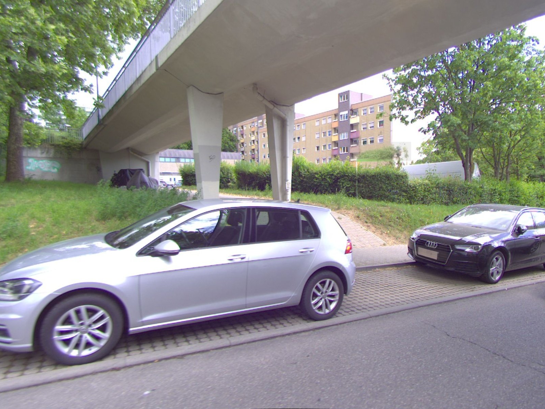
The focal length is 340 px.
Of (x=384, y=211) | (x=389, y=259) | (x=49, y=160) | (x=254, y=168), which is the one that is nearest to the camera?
(x=389, y=259)

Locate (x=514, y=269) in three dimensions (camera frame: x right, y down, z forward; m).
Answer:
(5.61, 1.45, 7.41)

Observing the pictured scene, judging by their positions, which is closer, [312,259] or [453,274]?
[312,259]

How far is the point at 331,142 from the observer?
68.0m

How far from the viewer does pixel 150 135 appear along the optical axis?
22.7m

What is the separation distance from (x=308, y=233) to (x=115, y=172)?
2380 cm

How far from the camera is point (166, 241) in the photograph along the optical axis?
335cm

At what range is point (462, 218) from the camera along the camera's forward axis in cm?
746

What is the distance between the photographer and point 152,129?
66.7 feet

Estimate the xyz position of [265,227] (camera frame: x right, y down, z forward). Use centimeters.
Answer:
(-11, 35, 547)

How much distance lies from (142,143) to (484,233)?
2393 cm

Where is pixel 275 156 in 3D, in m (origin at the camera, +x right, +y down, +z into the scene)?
(0.14, -1.70, 12.51)

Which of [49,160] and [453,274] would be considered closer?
[453,274]

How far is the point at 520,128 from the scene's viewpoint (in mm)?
16897

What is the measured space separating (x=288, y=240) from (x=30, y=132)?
28.5 metres

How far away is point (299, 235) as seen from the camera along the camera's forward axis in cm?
458

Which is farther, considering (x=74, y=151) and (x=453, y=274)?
(x=74, y=151)

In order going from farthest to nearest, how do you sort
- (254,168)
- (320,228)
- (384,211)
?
(254,168), (384,211), (320,228)

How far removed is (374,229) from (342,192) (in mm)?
3509

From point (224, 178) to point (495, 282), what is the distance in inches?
798

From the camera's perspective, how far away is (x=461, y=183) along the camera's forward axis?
15.8 meters

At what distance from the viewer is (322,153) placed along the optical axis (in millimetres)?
70285

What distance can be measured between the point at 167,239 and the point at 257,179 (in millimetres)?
17039
